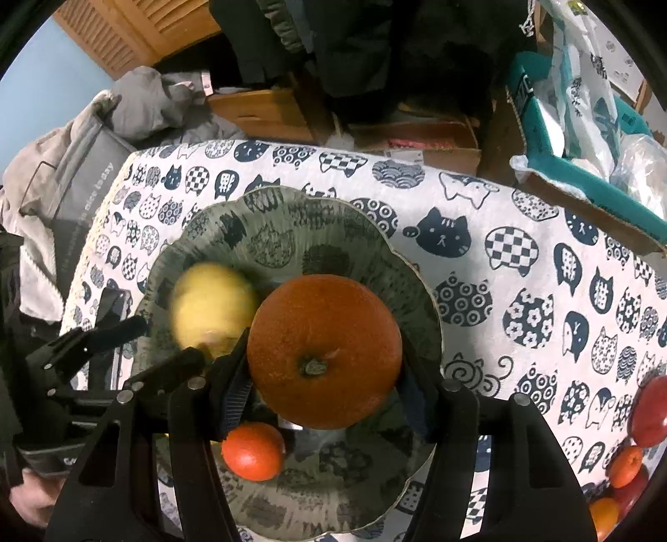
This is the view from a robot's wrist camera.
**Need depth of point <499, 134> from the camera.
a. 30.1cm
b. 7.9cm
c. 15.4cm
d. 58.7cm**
a

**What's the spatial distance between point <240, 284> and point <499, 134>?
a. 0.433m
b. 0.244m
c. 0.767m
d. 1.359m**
a

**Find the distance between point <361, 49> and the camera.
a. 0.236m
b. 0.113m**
a

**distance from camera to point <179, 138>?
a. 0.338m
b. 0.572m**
b

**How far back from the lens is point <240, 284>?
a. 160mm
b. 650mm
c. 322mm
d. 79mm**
a

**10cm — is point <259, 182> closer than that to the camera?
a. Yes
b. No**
b

